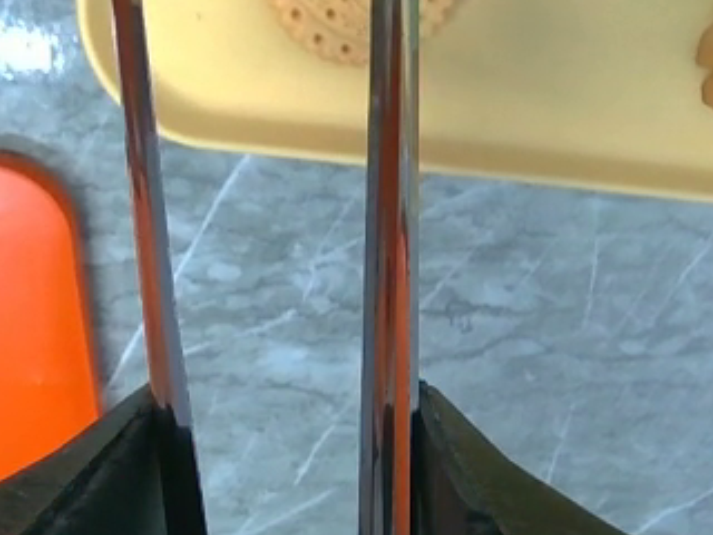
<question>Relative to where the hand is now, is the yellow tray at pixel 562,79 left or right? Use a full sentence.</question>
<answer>For alignment with the yellow tray at pixel 562,79, the direction of travel is right.</answer>
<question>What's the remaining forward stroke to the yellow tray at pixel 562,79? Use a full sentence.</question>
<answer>Along the tool axis, the yellow tray at pixel 562,79 sits beyond the tool tip by 4.8 in.</answer>
